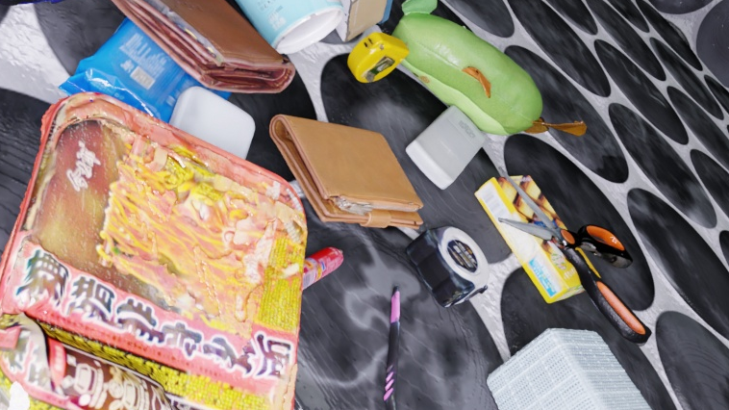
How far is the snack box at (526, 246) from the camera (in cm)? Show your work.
Opposite edges: (493, 177), (573, 296)
Physical size across the line of sight ~ 15.1 cm
Size in the image = sqrt((573 - 493)**2 + (296 - 177)**2) = 143 px
Focal length ~ 880 px
Distance from the camera = focal length * physical size / size in the image = 880 * 15.1 / 143 = 92.9 cm
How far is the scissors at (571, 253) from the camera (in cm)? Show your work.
Opposite edges: (502, 170), (643, 343)
Physical size across the line of sight ~ 22.9 cm
Size in the image = sqrt((643 - 502)**2 + (343 - 170)**2) = 223 px
Distance from the camera = focal length * physical size / size in the image = 880 * 22.9 / 223 = 90.4 cm
